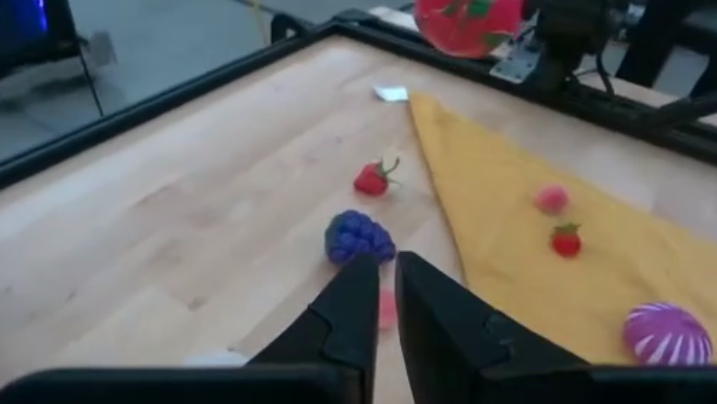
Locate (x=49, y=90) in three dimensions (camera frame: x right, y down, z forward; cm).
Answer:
(-142.8, -51.5, 205.8)

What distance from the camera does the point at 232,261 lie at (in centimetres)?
39.8

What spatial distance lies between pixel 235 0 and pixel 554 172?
10.273 feet

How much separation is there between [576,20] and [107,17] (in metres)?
2.945

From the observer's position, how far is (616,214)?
1.591 feet

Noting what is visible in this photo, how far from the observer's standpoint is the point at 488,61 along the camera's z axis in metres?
0.724

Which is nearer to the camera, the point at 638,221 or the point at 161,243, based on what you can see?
the point at 161,243

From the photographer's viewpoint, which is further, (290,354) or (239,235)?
(239,235)

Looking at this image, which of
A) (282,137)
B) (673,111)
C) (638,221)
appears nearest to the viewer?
(638,221)

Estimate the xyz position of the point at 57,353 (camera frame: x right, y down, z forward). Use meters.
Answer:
(-0.213, 0.107, 0.318)

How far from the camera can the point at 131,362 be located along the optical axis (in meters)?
0.320

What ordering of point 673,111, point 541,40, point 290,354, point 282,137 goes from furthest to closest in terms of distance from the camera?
point 541,40 → point 673,111 → point 282,137 → point 290,354

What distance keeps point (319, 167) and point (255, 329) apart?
213 mm

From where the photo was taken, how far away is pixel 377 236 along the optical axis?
388mm

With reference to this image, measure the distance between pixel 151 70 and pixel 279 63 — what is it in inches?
74.57

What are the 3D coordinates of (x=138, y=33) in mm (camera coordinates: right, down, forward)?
(-1269, -972, 2589)

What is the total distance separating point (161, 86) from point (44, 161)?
74.41 inches

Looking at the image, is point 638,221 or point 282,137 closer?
point 638,221

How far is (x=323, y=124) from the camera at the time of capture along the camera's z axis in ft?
1.897

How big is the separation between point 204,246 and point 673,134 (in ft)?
1.946

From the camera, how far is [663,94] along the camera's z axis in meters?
0.716

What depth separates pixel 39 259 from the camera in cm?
37.7

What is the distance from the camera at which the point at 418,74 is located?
0.708 meters
